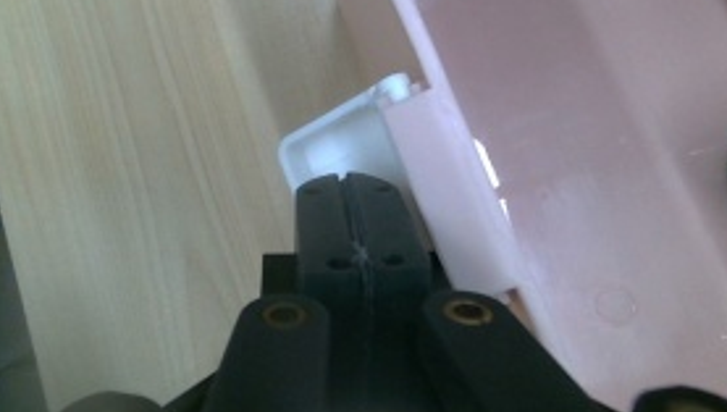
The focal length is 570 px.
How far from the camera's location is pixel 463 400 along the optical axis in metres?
0.063

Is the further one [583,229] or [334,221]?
[583,229]

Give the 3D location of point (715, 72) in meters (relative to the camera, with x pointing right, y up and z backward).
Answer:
(0.121, 0.047, -0.213)

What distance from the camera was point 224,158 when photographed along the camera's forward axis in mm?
219

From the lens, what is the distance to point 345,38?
0.220 m

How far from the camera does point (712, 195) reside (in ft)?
0.693

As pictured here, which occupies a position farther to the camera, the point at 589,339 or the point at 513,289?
the point at 589,339

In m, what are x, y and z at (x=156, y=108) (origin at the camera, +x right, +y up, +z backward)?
(-0.084, 0.039, -0.221)

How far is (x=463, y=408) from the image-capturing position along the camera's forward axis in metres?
0.063

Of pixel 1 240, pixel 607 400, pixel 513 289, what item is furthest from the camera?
pixel 1 240

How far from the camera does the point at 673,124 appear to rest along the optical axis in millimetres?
213

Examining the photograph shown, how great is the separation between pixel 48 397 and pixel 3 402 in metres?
0.144

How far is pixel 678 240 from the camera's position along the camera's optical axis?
0.211 metres

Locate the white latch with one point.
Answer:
[342,137]

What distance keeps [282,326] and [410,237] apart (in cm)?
2.8

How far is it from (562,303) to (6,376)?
318mm

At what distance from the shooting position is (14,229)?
21.9 centimetres

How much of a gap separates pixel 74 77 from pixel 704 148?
23.9cm
